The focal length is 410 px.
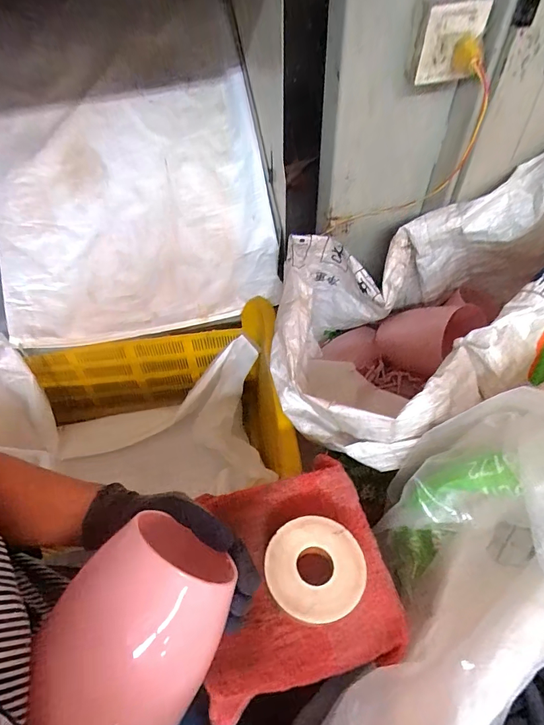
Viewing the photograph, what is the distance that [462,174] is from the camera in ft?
2.415

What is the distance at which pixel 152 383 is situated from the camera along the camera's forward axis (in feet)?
3.096

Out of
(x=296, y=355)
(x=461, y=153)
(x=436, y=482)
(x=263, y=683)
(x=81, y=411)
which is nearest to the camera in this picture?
(x=263, y=683)

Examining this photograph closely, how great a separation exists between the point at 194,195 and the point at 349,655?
33.41 inches

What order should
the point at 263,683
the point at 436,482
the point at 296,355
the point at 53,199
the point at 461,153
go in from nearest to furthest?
the point at 263,683 < the point at 436,482 < the point at 296,355 < the point at 461,153 < the point at 53,199

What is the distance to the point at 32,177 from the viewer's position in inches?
33.77

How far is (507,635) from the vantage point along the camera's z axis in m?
0.349

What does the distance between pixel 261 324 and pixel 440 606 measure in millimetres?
573

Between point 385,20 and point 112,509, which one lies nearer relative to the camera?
point 112,509

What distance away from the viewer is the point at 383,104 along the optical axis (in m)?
0.684

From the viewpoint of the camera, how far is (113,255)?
2.817ft

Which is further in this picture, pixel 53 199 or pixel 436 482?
pixel 53 199

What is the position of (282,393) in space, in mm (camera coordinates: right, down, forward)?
(15, 51, 632)

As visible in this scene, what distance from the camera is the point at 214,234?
2.909 feet

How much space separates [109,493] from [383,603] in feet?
0.995

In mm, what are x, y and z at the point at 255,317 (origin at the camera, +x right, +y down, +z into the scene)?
(-35, -89, 836)

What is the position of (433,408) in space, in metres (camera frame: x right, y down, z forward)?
(0.196, 0.058, 0.502)

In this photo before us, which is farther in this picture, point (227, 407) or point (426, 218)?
point (227, 407)

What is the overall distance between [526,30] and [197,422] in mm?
801

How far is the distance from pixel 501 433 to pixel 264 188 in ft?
2.150

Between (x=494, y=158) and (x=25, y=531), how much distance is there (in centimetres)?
85.6

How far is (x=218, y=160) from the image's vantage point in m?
0.880

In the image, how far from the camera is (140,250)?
2.810 feet
